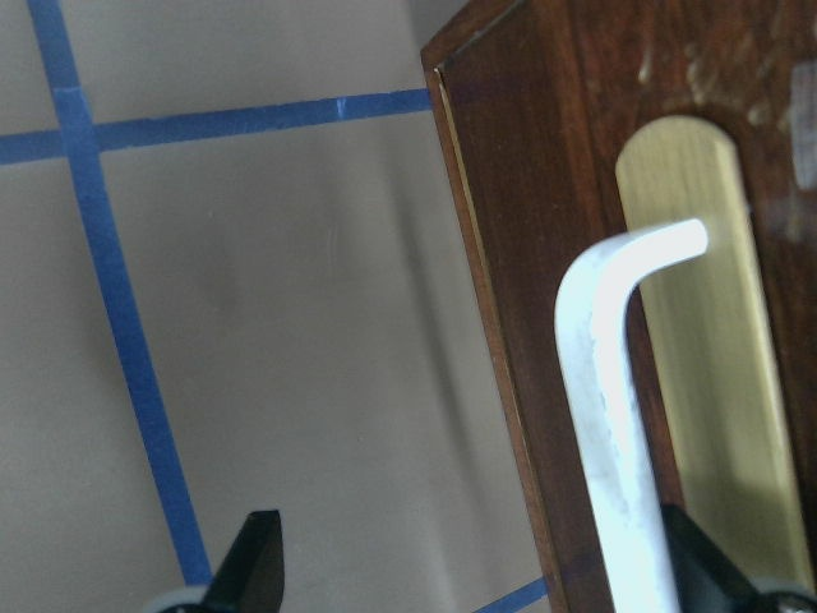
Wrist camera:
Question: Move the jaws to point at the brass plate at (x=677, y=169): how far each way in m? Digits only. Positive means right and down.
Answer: (0.051, -0.092)

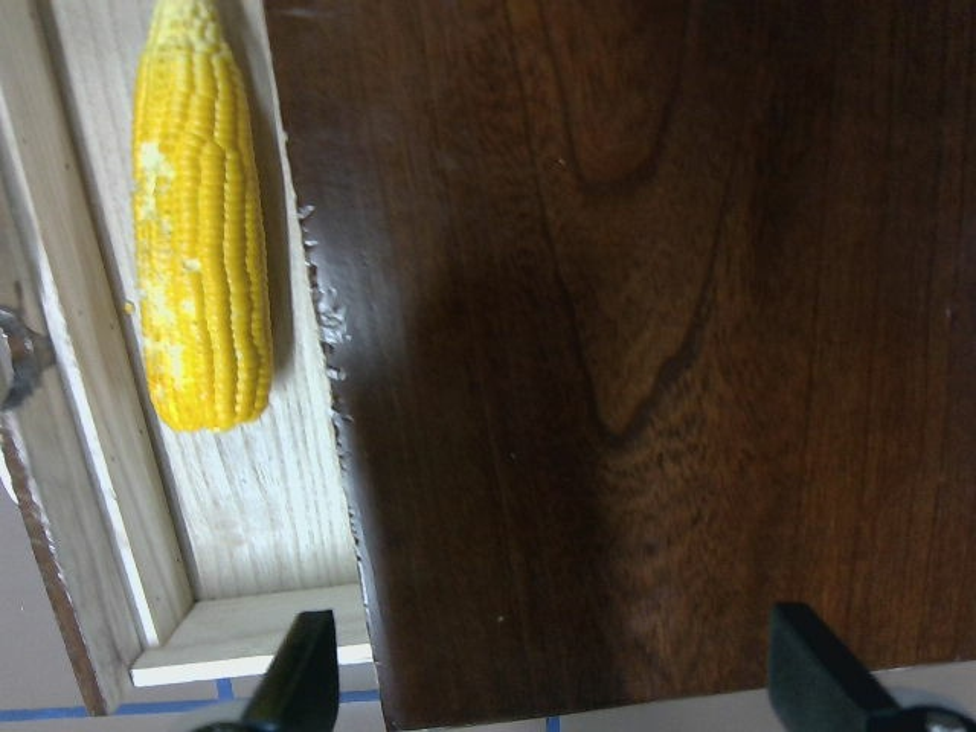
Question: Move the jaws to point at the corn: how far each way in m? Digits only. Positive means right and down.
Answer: (-0.127, -0.083)

